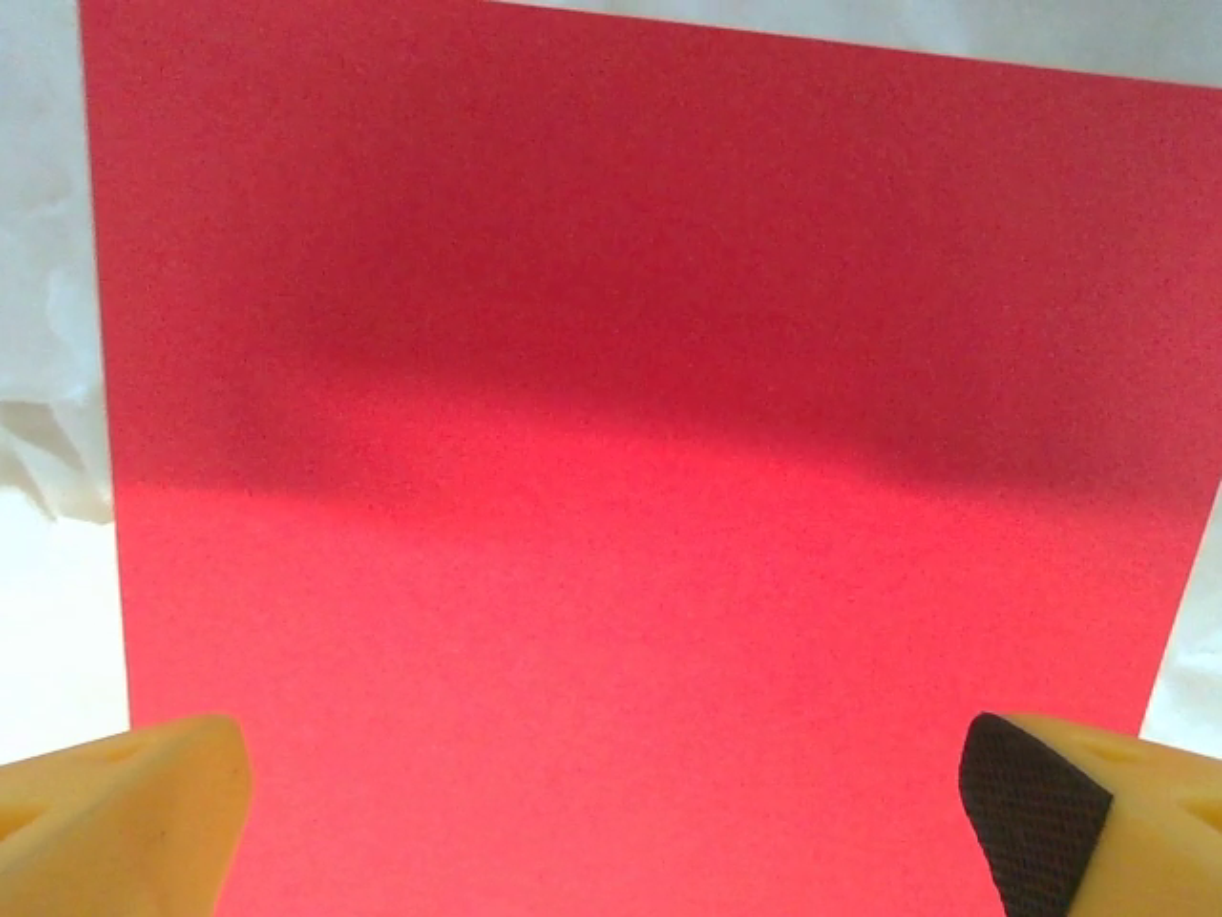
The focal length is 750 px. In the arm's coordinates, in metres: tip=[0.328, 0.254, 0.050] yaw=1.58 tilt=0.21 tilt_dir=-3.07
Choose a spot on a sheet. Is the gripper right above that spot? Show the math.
Sheet: at (631, 478)
Going straight down, the gripper lands at: (616, 608)
Error right in the picture ≈ 0.002 m
Error up in the picture ≈ 0.024 m
Picture right, in the arm's axes = (cos(yaw), sin(yaw)) = (cos(1.58), sin(1.58)) = (-0.009, 1.000)
Picture up, in the arm's axes = (-sin(yaw), cos(yaw)) = (-1.000, -0.009)
Move = error right × picture right + error up × picture up = 0.002 × (-0.009, 1.000) + 0.024 × (-1.000, -0.009) = (-0.024, 0.002) m
Target = tip + move = (0.328, 0.254) + (-0.024, 0.002) = (0.304, 0.256) m
Length of the move = √((-0.024)² + 0.002²) = 0.024 m
Lined up (within 0.02 m)? 0.024 ≥ 0.02, so no
